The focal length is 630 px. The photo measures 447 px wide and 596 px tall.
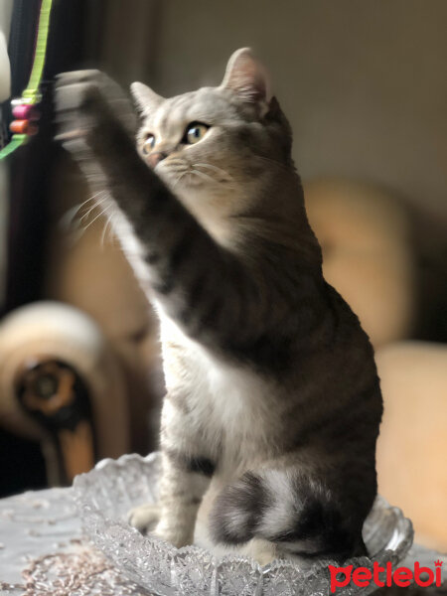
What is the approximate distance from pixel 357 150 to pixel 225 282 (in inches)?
10.8

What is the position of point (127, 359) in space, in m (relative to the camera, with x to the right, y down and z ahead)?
(-0.13, 0.08, 0.86)

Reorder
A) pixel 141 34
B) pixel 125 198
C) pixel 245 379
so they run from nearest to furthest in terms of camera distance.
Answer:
1. pixel 125 198
2. pixel 245 379
3. pixel 141 34

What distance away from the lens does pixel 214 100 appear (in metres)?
0.50

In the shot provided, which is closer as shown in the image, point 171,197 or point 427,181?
point 171,197

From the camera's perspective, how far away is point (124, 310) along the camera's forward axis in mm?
832

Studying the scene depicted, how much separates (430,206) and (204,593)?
0.42 meters

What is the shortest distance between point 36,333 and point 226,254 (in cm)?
54

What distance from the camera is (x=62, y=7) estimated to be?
598mm

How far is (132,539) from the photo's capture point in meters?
0.47

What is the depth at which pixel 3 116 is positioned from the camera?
1.91 ft

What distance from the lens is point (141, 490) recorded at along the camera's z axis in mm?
682

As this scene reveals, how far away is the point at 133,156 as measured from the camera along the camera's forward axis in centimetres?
36

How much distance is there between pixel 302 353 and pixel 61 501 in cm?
41

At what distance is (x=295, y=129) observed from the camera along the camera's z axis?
53cm

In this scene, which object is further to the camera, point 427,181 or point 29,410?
point 29,410

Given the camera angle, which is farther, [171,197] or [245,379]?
[245,379]

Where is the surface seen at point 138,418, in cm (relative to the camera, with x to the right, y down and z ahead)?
(-12, 17, 87)

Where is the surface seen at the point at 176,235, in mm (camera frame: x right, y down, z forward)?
(-27, -35, 358)

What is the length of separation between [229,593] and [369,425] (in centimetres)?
16

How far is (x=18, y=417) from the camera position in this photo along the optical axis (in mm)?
898

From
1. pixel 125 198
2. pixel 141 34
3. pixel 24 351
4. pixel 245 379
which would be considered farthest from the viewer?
pixel 24 351

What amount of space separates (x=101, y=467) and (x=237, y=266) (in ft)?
1.23
